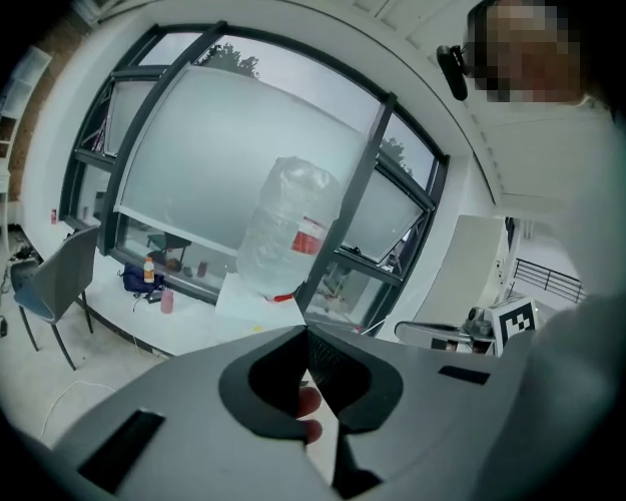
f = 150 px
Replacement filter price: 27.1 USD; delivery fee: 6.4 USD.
Range to the spot at (396, 131), in inches? Answer in a sentence.
=> The distance between the lens and the spot at (396, 131) is 43.2 inches.
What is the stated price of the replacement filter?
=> 27.1 USD
depth of the bottle @ (285, 229)
I need it in inches. Tell me briefly.
=> From the lens, the bottle @ (285, 229) is about 15.7 inches away.
what's the gap in depth from the spot at (286, 213) to the spot at (346, 297)
I need it in inches. Answer in a sentence.
=> The spot at (346, 297) is farther from the camera than the spot at (286, 213) by 44.3 inches.
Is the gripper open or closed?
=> It appears to be partly open.
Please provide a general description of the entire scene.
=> The photo shows a bright indoor room seen through a wide-angle lens, with large dark-framed windows along the far wall. A large clear plastic bottle stands upside down on a white object in front of the windows, and a chair is on the left. The gripper's jaws are visible in the foreground, and a person with a blurred face is at the upper right.
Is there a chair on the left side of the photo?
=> Yes, there is.
